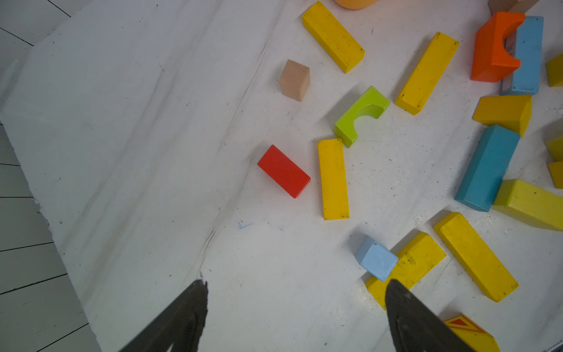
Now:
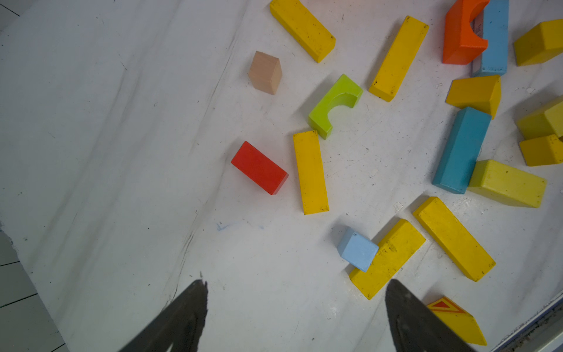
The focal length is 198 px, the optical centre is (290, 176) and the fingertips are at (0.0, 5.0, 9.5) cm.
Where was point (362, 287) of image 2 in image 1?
[378, 297]
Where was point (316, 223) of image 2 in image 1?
[335, 230]
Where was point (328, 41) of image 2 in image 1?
[357, 53]
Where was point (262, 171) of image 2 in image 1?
[286, 174]
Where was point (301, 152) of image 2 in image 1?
[325, 158]
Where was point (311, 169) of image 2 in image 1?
[334, 176]
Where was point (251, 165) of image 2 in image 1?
[275, 168]
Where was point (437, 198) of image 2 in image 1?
[459, 213]
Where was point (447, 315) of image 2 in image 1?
[465, 333]
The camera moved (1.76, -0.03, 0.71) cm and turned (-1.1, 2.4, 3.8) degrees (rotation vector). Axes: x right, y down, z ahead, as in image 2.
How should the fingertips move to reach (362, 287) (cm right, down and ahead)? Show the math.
In image 1: (378, 297)
Lens distortion: small
With the camera's turn undone = (378, 297) rotated by (1.1, -2.4, -3.8) degrees = (375, 284)
Shift in x = 375 - 362 = 13 px
Pixels from centre = 375 - 290 = 85 px
Depth = (focal length · move right - pixels from centre · move ahead) / shift = (198 · 1.76 - 85 · 0.71) / 13 = (348.48 - 60.35) / 13 = 288.13 / 13 = 22.2 cm
Right of the camera ≈ 8.0 cm
Down from the camera ≈ 11.7 cm
Offset = (right, down, depth) - fingertips = (8.0, 11.7, 22.2) - (0.0, 5.0, 9.5) = (8.0, 6.7, 12.7) cm
Would closing now pinch that exact spot? no
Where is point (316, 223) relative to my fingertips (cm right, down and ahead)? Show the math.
In image 1: (335, 230)
Lens distortion: small
With the camera's turn undone = (335, 230) rotated by (1.1, -2.4, -3.8) degrees = (329, 223)
Shift in x = 329 - 316 = 13 px
Pixels from centre = 329 - 290 = 39 px
Depth = (focal length · move right - pixels from centre · move ahead) / shift = (198 · 1.76 - 39 · 0.71) / 13 = (348.48 - 27.69) / 13 = 320.79 / 13 = 24.7 cm
Right of the camera ≈ 3.2 cm
Down from the camera ≈ 5.5 cm
Offset = (right, down, depth) - fingertips = (3.2, 5.5, 24.7) - (0.0, 5.0, 9.5) = (3.2, 0.5, 15.2) cm
Would closing now pinch that exact spot? no
